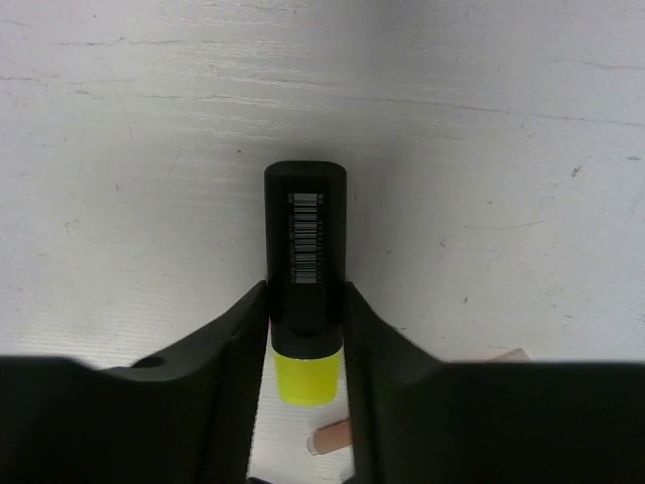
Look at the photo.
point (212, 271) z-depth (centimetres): 14.7
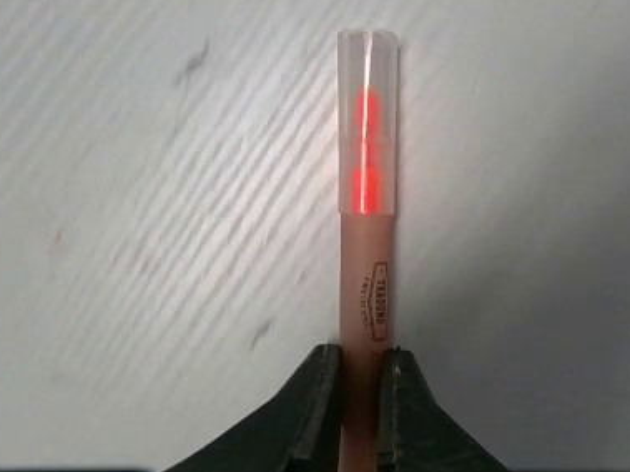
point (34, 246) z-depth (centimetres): 15.8
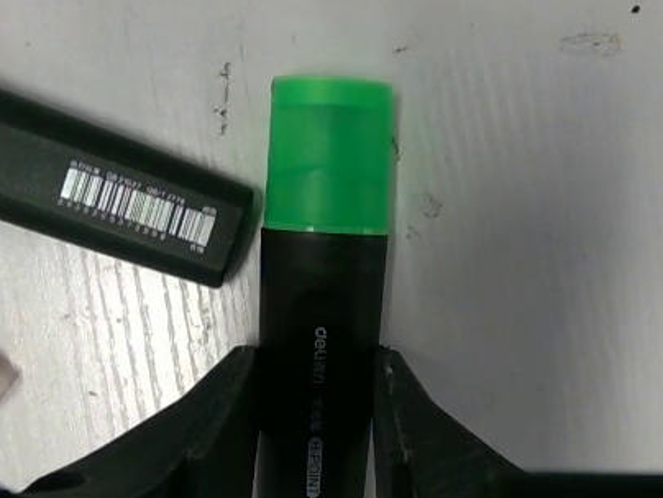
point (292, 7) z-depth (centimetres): 15.0
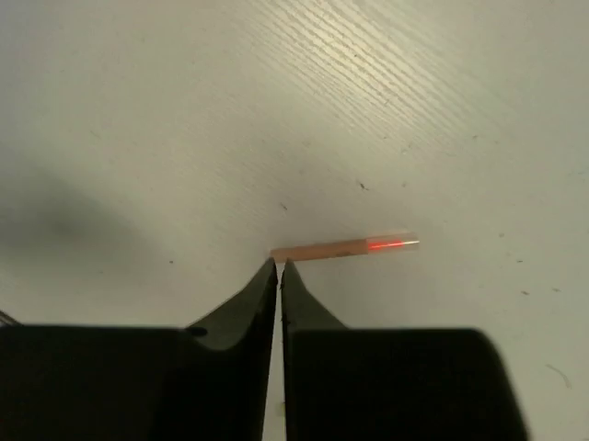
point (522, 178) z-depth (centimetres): 25.6
